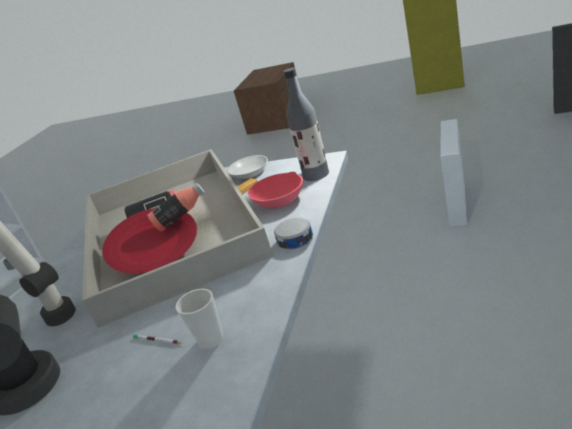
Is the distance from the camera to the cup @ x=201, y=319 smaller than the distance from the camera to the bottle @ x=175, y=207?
Yes
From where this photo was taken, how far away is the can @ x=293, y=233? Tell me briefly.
About 1.18 m.
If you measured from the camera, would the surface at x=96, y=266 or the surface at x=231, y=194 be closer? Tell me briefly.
Going with the surface at x=96, y=266.
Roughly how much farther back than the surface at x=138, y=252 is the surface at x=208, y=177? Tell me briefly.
Close to 0.38 m.
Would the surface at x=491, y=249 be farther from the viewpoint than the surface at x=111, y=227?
Yes
